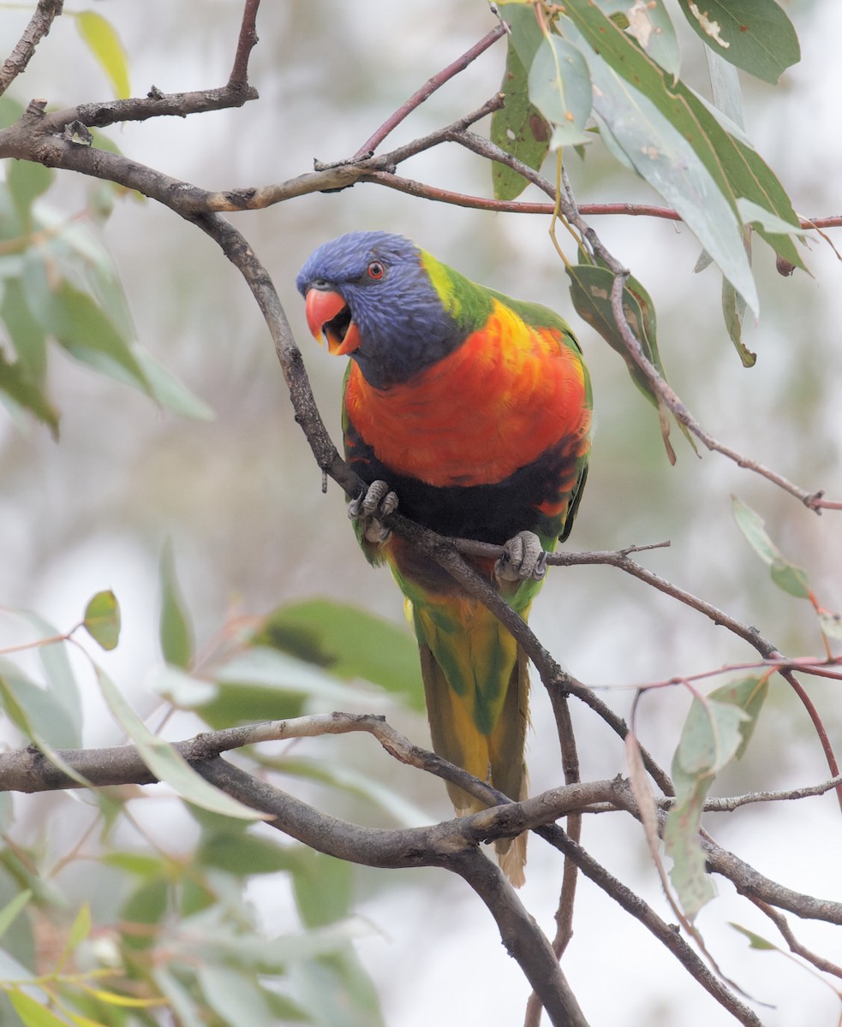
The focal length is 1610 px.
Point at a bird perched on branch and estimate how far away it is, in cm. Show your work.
Pixel: (456, 468)
Endpoints: (410, 242), (518, 879)
Apparent span = √((518 − 410)² + (879 − 242)²) = 646 px
True span ≈ 22.5 cm
Depth = focal length × true span / apparent span = 1610 × 22.5 / 646 = 56.1 cm
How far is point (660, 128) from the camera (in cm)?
35.9
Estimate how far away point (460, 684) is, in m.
0.61
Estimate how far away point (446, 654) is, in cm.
61.3
